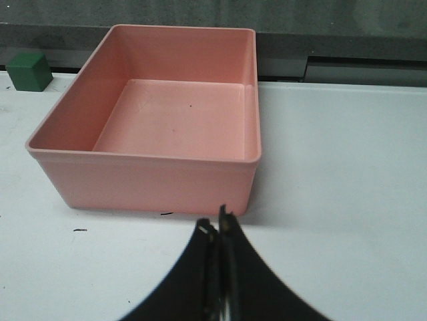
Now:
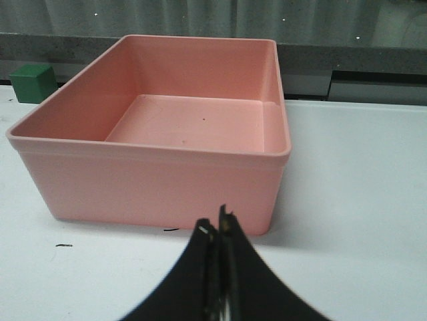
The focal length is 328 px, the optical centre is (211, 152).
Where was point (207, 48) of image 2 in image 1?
[192, 37]
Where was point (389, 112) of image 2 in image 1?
[357, 94]
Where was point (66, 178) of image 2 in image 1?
[78, 178]
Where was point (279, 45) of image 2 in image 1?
[258, 33]
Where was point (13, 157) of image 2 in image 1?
[21, 149]
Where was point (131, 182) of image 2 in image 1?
[133, 180]
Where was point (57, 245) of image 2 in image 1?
[74, 230]
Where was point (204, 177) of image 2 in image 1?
[192, 176]
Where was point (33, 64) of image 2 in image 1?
[26, 52]
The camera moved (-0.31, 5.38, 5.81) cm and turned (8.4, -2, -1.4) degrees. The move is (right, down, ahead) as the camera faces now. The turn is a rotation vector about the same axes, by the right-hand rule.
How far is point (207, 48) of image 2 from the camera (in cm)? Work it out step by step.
In image 1: (192, 37)
Lens distortion: small
With the camera's turn undone = (192, 37) rotated by (-8.4, 2, 1.4) degrees = (206, 89)
Disparity in y = 89 − 48 = 41 px
Pixels from centre = 89 − 152 = -63 px
Depth = (focal length × move down − pixels from centre × move ahead) / disparity = (328 × 5.38 − (-63) × 5.81) / 41 = (1764.64 − (-366.03)) / 41 = 2130.67 / 41 = 52.0 cm
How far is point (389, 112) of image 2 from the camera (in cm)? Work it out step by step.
In image 1: (357, 94)
Lens distortion: small
With the camera's turn undone = (357, 94) rotated by (-8.4, 2, 1.4) degrees = (370, 146)
Disparity in y = 146 − 112 = 34 px
Pixels from centre = 146 − 152 = -6 px
Depth = (focal length × move down − pixels from centre × move ahead) / disparity = (328 × 5.38 − (-6) × 5.81) / 34 = (1764.64 − (-34.86)) / 34 = 1799.5 / 34 = 52.9 cm
